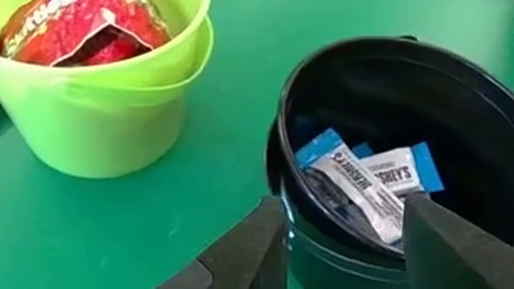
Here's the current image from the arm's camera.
From the viewpoint of someone looking out from the camera, is the black bucket at (x=386, y=88) on their right or left?
Right
Measuring x from the photo's centre, increasing to the right, is the lime green bucket at (x=97, y=115)'s horizontal error negative or positive?
Negative
